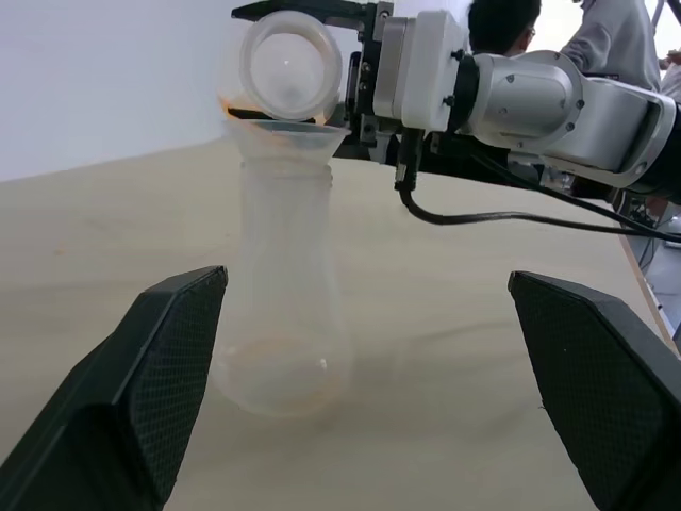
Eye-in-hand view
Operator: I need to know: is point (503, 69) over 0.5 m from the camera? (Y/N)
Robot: N
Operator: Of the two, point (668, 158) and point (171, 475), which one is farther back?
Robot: Point (668, 158)
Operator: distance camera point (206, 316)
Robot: About 0.087 m
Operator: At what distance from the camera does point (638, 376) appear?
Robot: About 0.061 m
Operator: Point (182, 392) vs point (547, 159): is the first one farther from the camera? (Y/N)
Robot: N
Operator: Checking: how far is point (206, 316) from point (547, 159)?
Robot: About 0.256 m
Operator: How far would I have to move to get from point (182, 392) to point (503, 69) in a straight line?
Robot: About 0.239 m
